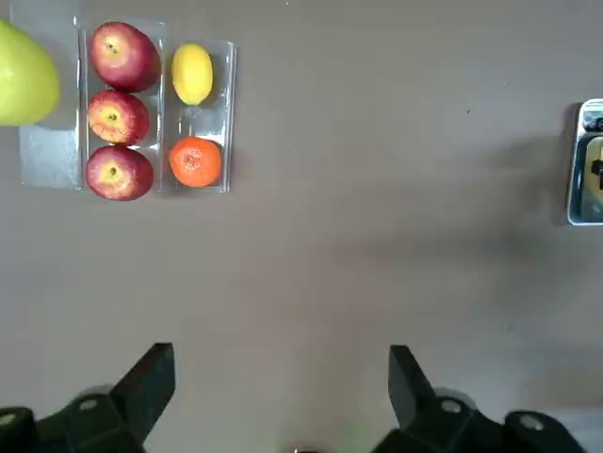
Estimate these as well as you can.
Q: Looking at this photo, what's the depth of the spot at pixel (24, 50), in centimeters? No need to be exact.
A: It's about 39 cm away.
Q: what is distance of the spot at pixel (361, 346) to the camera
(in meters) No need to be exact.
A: The spot at pixel (361, 346) sits about 0.67 m away.
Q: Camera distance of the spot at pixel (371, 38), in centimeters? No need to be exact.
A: That's 57 cm.
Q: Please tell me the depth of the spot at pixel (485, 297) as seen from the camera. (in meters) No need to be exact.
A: 0.65 m or so.
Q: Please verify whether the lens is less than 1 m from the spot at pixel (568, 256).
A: Yes.
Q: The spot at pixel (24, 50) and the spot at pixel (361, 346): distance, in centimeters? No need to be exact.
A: They're about 64 cm apart.
